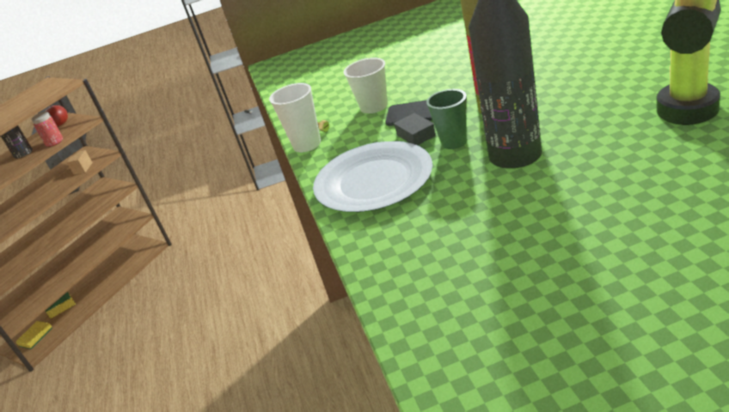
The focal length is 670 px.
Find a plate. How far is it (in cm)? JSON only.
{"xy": [372, 176], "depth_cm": 115.9}
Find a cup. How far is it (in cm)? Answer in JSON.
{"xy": [368, 85], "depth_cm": 131.4}
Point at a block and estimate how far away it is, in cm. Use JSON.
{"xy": [414, 129], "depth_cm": 121.1}
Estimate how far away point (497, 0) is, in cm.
94.7
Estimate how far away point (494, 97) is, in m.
1.02
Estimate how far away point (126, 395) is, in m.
2.10
